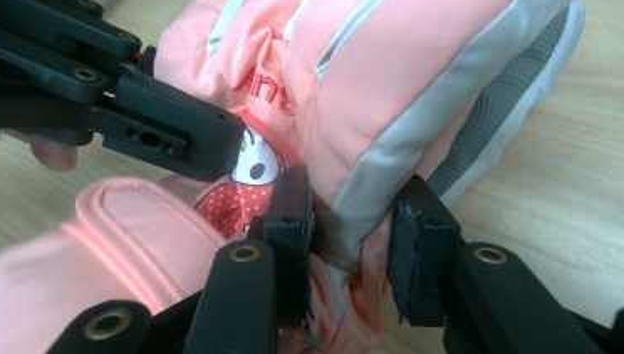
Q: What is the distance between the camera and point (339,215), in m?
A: 0.086 m or so.
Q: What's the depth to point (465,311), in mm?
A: About 64 mm from the camera.
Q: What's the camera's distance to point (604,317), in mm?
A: Close to 121 mm.
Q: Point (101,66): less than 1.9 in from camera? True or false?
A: false
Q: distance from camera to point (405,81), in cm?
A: Maybe 6.8 cm.
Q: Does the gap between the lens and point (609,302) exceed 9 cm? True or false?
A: true
